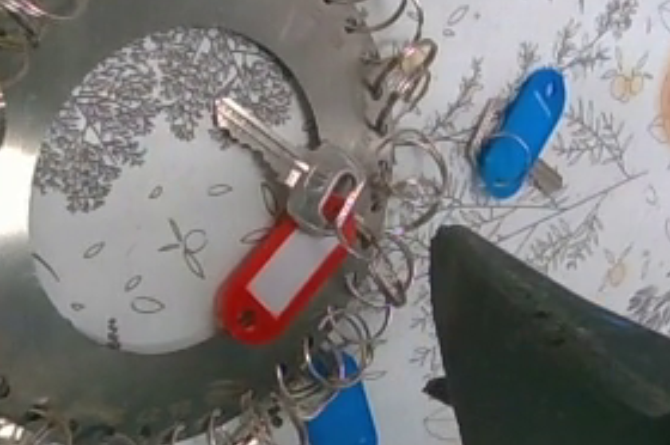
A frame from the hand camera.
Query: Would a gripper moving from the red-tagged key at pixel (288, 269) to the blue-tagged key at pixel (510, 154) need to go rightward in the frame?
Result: yes
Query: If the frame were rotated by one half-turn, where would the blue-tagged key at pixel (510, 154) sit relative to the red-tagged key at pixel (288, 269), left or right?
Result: left
